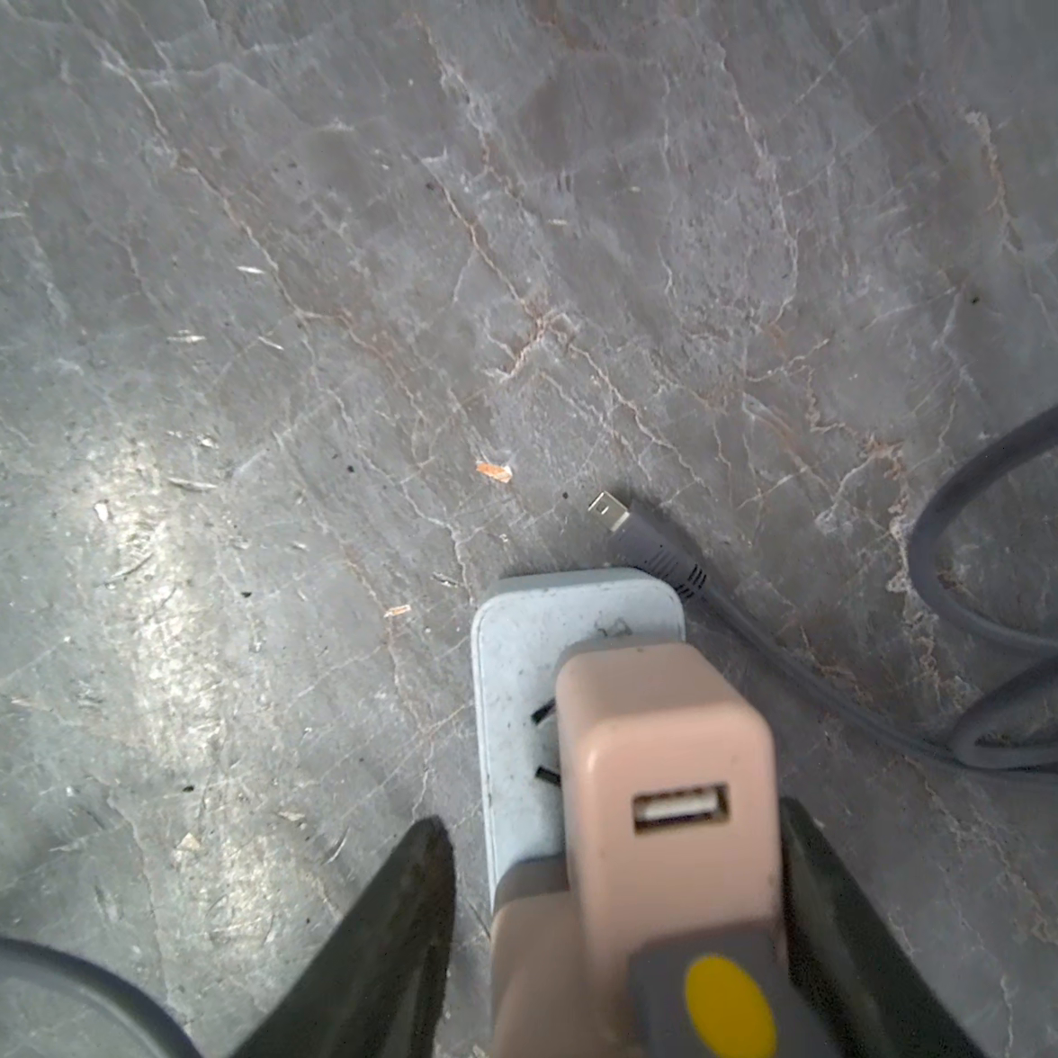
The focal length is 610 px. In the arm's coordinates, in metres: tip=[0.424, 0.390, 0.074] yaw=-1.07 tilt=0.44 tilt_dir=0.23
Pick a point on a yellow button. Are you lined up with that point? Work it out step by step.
Yellow button: at (730, 1014)
Where the gripper would land: (599, 867)
Gap right in the picture ≈ 0.012 m
Gap up in the picture ≈ -0.002 m
Picture right, in the arm's axes = (cos(yaw), sin(yaw)) = (cos(-1.07), sin(-1.07)) = (0.480, -0.877)
Picture up, in the arm's axes = (-sin(yaw), cos(yaw)) = (0.877, 0.480)
Move = gap right × picture right + gap up × picture up = 0.012 × (0.480, -0.877) + (-0.002) × (0.877, 0.480) = (0.004, -0.011) m
Goal = tip + move = (0.424, 0.390) + (0.004, -0.011) = (0.428, 0.379) m
Length of the move = √(0.004² + (-0.011)²) = 0.012 m
Lined up (within 0.02 m)? 0.012 < 0.02, so yes
